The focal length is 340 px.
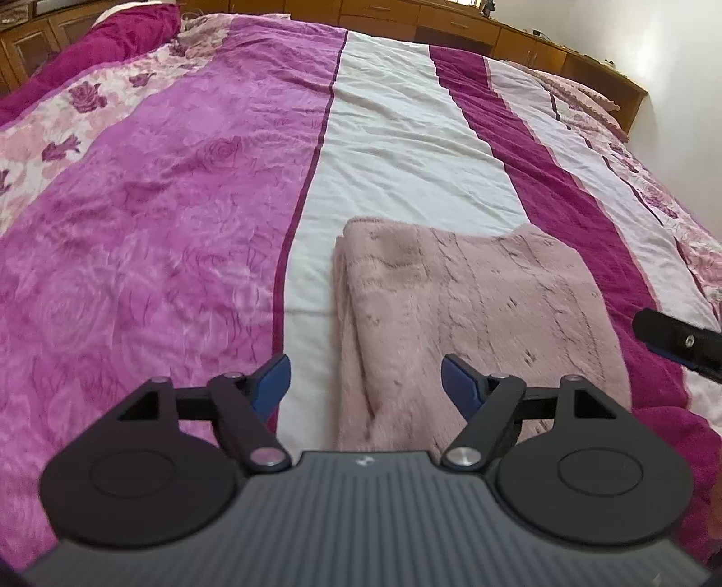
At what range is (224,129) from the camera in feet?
1.502

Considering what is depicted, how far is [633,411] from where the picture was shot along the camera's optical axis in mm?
226

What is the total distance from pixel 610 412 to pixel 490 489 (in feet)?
0.134

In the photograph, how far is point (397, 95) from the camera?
66.0 centimetres

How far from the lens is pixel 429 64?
33.84 inches

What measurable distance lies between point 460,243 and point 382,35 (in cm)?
223.4

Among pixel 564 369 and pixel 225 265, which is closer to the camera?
pixel 564 369

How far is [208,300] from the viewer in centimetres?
25.0

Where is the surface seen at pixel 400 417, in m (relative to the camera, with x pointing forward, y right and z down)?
(0.153, 0.017, 0.068)

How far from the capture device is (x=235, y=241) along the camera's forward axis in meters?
0.304

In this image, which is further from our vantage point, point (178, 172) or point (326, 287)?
point (178, 172)

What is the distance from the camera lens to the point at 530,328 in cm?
21.6

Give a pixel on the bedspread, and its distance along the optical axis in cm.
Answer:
[158, 225], 29.2 cm

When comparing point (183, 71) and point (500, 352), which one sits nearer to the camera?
point (500, 352)

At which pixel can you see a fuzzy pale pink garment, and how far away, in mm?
[474,307], 228 mm

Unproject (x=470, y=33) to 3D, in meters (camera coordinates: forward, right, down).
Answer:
(1.844, 0.747, -1.746)

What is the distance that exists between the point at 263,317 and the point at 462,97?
29.71 inches

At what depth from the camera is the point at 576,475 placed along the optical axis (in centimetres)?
4.6

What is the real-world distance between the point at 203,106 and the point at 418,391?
0.608 metres
